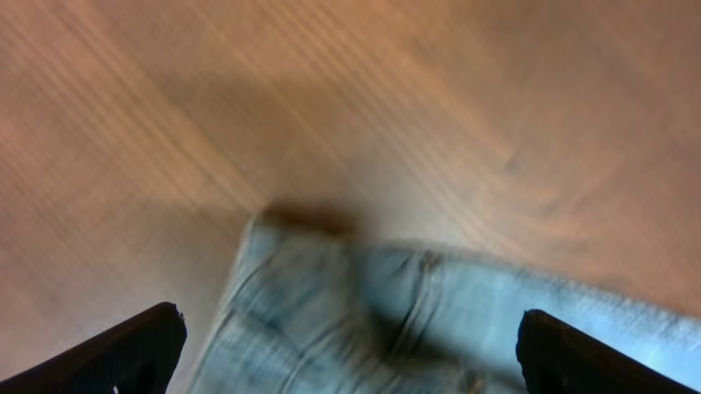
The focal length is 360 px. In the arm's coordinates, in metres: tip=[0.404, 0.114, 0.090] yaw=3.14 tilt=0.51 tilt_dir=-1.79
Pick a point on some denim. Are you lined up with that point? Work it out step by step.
Denim: pixel (352, 317)
Going straight down, the gripper lands at: (328, 268)
Gap right in the picture ~ 0.013 m
Gap up in the picture ~ -0.028 m
Picture right, in the arm's axes = (cos(yaw), sin(yaw)) = (cos(3.14), sin(3.14)) = (-1.000, 0.002)
Picture up, in the arm's axes = (-sin(yaw), cos(yaw)) = (-0.002, -1.000)
Move = gap right * picture right + gap up * picture up = 0.013 * (-1.000, 0.002) + (-0.028) * (-0.002, -1.000) = (-0.013, 0.028) m
Target = tip + move = (0.404, 0.114) + (-0.013, 0.028) = (0.391, 0.142) m
Distance to move = sqrt((-0.013)**2 + 0.028**2) = 0.031 m
Lined up (within 0.02 m)? 0.031 >= 0.02, so no
